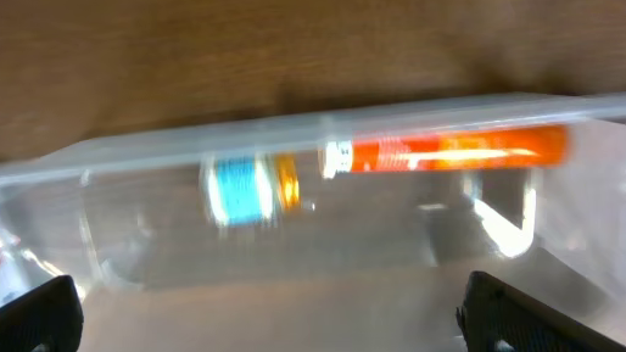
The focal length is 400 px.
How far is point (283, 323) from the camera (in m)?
0.287
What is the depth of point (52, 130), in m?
0.251
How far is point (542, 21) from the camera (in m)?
0.234
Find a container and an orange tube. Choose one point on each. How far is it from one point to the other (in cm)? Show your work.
Container: pixel (320, 294), depth ≈ 28.1 cm
Orange tube: pixel (530, 146), depth ≈ 22.2 cm
Difference across the image ≈ 15.2 cm
Depth difference = 28.1 - 22.2 = 5.9 cm
Total distance = sqrt(difference across the image^2 + depth difference^2) = sqrt(15.2^2 + 5.9^2) = 16.3 cm
